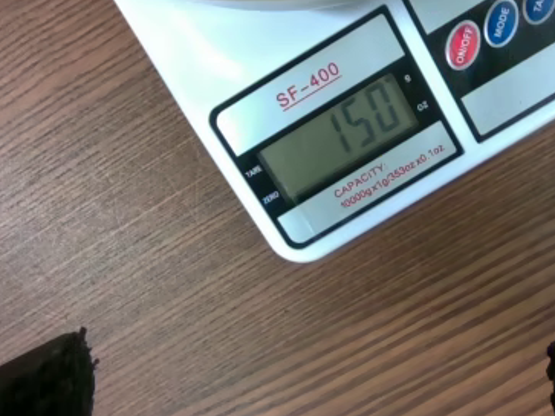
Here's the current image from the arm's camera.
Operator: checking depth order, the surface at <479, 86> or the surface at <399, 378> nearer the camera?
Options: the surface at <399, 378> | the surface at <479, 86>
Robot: the surface at <479, 86>
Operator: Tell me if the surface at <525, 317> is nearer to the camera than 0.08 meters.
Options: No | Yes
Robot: No
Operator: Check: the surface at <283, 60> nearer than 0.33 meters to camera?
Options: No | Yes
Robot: Yes
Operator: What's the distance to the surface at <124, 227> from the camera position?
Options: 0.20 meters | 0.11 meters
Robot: 0.20 meters
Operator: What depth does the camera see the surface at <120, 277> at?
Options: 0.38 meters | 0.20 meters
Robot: 0.20 meters
